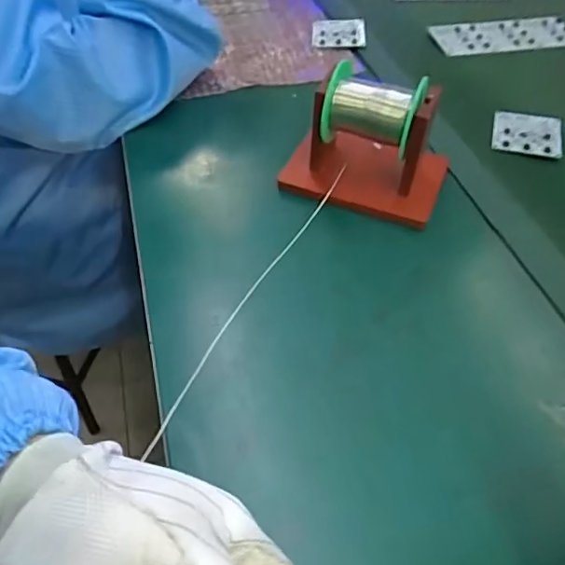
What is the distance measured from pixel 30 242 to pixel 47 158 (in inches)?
4.96

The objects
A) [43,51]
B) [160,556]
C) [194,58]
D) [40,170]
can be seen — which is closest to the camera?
[160,556]

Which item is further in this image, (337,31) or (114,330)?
(114,330)

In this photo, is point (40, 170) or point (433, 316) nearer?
point (433, 316)

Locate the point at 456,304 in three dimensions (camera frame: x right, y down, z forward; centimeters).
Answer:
(13.3, 1.7, 40.0)

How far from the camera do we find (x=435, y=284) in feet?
1.35

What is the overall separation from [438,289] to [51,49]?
40.4cm

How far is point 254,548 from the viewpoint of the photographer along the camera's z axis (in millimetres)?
233

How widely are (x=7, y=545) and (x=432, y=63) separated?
2.249 feet

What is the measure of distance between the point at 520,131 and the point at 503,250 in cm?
20.2

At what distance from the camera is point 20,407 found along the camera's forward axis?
242 mm

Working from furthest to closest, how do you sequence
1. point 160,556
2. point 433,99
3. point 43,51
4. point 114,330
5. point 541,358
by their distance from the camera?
point 114,330
point 43,51
point 433,99
point 541,358
point 160,556

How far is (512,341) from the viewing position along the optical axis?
0.38m

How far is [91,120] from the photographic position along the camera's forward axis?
1.666 ft

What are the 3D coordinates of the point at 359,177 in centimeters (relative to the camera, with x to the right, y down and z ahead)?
(7.4, -10.1, 50.2)

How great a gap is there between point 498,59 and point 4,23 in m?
0.59

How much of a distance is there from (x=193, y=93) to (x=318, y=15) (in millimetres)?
243

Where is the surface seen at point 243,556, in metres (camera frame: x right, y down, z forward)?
(-0.017, 0.120, 0.228)

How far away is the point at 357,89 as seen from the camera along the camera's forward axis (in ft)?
1.42

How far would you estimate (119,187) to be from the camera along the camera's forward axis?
72.6cm

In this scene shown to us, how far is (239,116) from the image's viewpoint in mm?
593

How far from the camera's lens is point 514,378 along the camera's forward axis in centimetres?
36.2

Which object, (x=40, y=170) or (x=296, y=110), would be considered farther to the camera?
(x=40, y=170)
